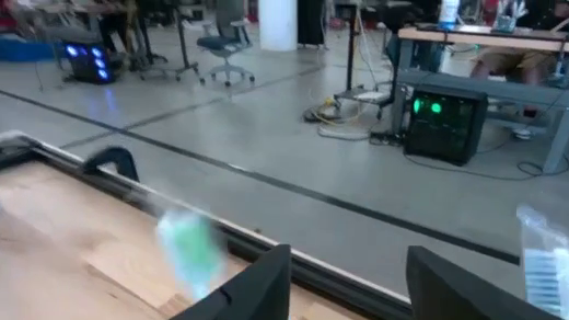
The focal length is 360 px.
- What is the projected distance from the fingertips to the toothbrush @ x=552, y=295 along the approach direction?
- ~0.8 in
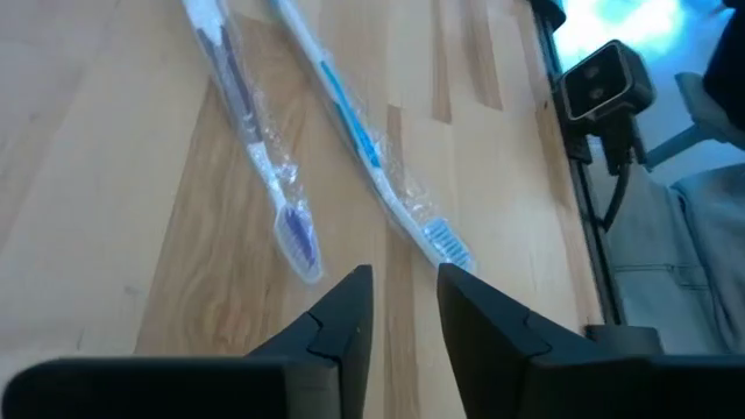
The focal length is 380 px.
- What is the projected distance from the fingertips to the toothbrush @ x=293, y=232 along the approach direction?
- ~1.8 in
